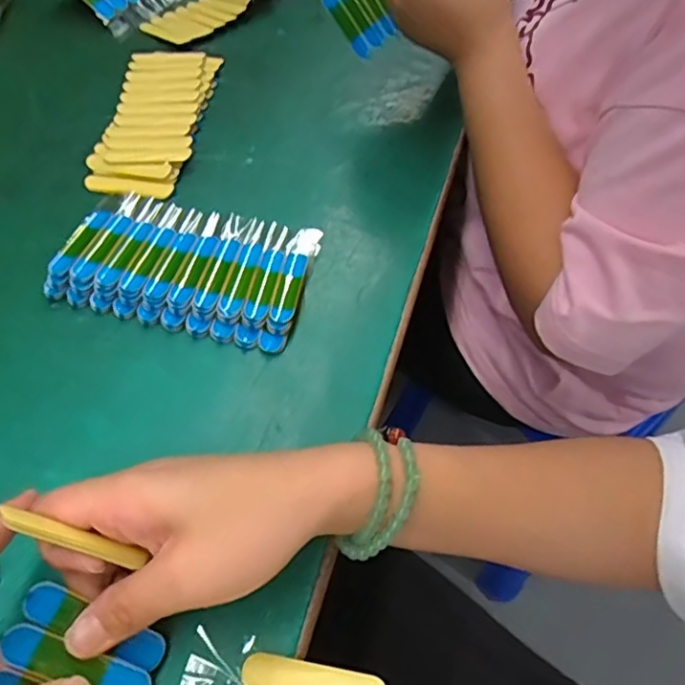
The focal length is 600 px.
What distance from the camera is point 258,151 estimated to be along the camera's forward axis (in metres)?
0.47

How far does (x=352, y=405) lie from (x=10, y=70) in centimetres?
41.9

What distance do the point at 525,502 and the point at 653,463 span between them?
82 millimetres

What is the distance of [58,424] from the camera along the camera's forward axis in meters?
0.33

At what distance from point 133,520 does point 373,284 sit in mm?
225

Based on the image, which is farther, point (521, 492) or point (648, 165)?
point (648, 165)

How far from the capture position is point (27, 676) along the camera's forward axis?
228mm

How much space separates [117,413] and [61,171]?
0.21 meters

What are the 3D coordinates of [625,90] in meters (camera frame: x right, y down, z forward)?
(0.171, -0.153, 0.365)

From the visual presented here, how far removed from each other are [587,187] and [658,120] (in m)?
0.06

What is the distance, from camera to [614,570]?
1.064 ft

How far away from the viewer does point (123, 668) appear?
0.25 metres

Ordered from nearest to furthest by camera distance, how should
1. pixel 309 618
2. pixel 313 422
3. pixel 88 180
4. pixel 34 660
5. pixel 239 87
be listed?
pixel 34 660
pixel 309 618
pixel 313 422
pixel 88 180
pixel 239 87

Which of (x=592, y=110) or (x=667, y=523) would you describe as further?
(x=592, y=110)

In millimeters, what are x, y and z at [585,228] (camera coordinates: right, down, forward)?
(151, -71, 377)

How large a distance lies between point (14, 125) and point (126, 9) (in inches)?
7.21

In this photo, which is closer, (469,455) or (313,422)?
(469,455)

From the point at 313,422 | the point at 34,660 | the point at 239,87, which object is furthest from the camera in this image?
the point at 239,87

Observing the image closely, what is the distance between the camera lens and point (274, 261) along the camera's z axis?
39.0 centimetres

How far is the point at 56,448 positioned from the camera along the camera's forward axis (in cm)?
31.8

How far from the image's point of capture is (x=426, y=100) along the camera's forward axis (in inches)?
20.67

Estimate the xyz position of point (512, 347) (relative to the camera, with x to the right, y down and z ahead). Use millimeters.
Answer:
(162, 5, 582)

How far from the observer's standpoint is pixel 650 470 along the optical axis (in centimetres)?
32.6
